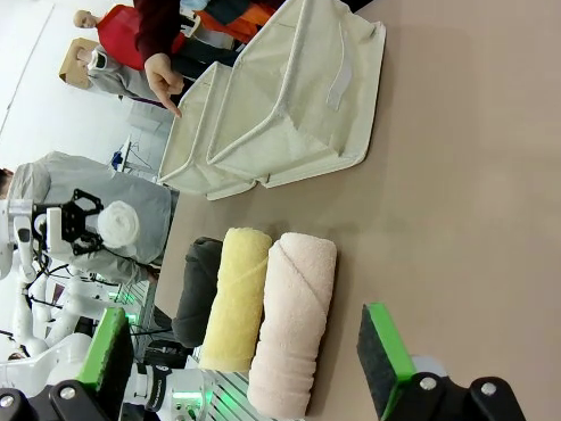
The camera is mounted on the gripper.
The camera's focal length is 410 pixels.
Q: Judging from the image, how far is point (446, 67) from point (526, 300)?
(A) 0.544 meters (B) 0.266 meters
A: B
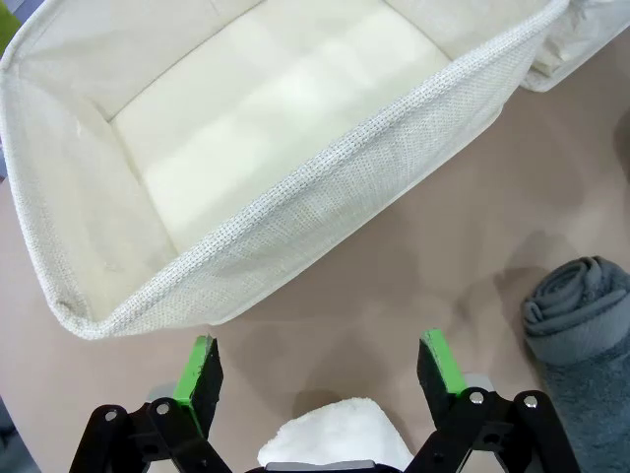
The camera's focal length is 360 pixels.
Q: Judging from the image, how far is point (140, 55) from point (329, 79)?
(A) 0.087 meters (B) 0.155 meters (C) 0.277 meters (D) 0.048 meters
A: B
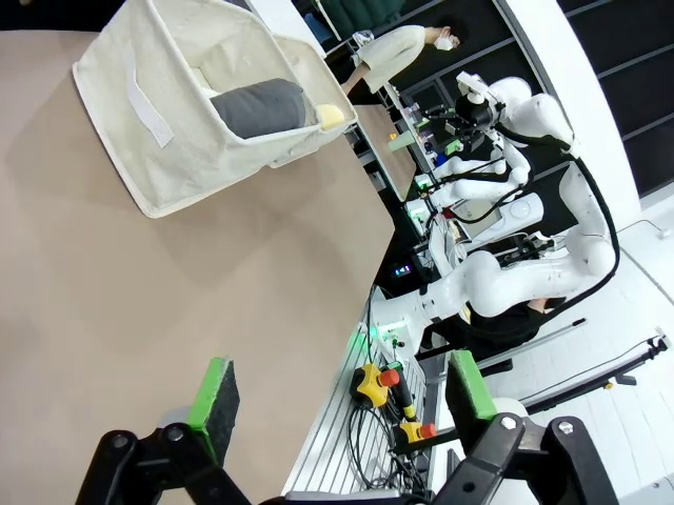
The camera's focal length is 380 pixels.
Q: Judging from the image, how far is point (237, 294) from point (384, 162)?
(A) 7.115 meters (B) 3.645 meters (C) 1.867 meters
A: C
